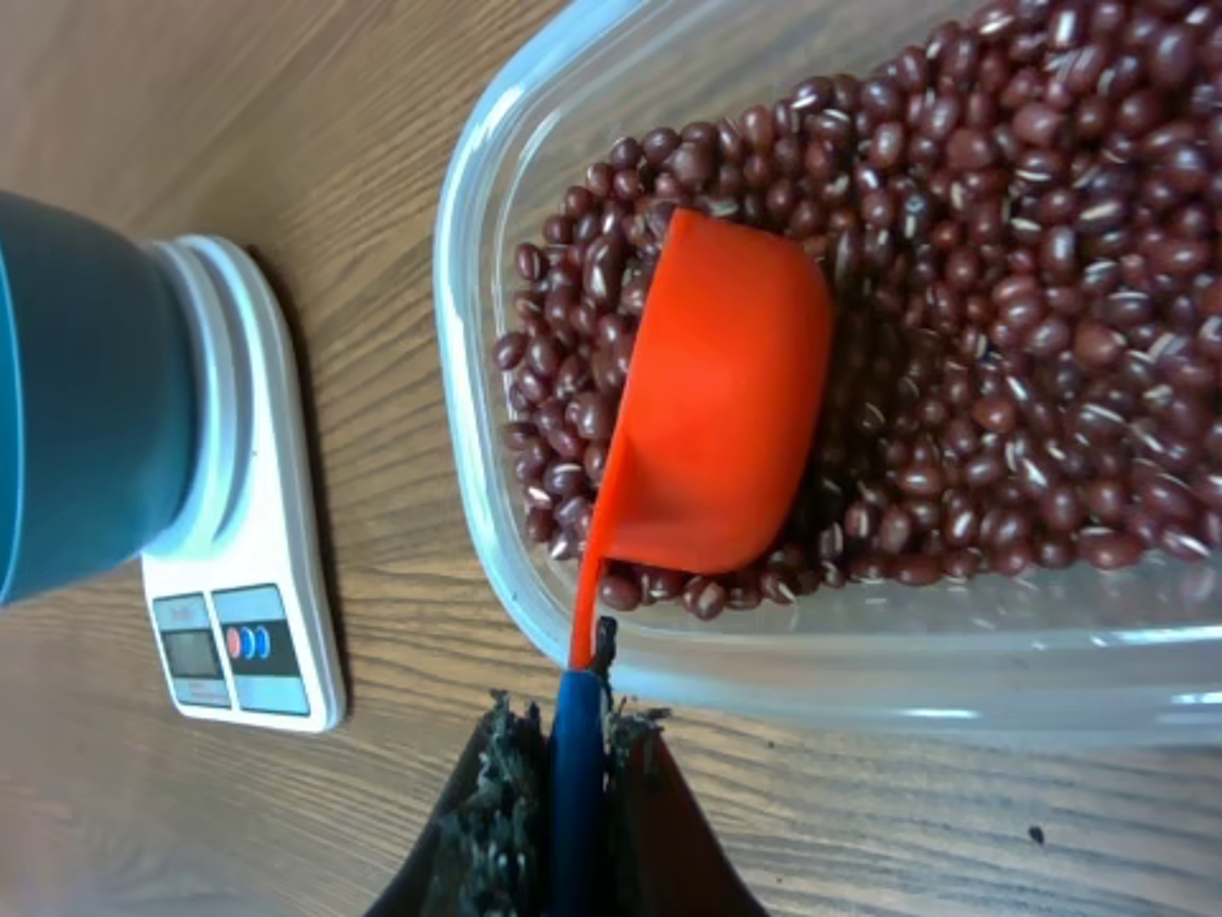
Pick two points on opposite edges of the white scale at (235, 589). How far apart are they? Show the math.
Actual span ~ 21.1 cm
Edges: (185, 237), (256, 724)
Apparent span = sqrt((256 - 185)**2 + (724 - 237)**2) = 492 px
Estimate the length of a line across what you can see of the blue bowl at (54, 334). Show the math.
Actual span ~ 13.8 cm
Edges: (35, 203), (82, 577)
Apparent span = sqrt((82 - 35)**2 + (577 - 203)**2) = 377 px
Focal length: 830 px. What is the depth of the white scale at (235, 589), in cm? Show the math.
Depth = focal length * actual span / apparent span = 830 * 21.1 / 492 = 35.6 cm
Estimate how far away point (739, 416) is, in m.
0.12
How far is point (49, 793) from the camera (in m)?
0.65
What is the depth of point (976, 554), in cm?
13.9
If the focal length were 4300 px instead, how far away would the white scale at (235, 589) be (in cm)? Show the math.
Depth = focal length * actual span / apparent span = 4300 * 21.1 / 492 = 184.4 cm
